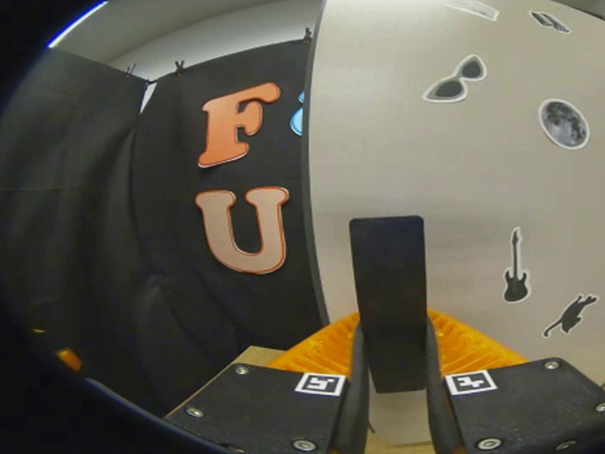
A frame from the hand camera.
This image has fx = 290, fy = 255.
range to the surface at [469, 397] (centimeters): 5
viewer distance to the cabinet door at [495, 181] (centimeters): 14
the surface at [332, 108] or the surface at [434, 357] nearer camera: surface at [434, 357]
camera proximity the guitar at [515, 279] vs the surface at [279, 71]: guitar at [515, 279]
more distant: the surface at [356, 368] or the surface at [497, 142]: surface at [497, 142]
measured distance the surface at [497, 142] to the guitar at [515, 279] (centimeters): 11
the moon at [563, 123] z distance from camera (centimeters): 12
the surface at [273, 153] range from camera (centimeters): 79
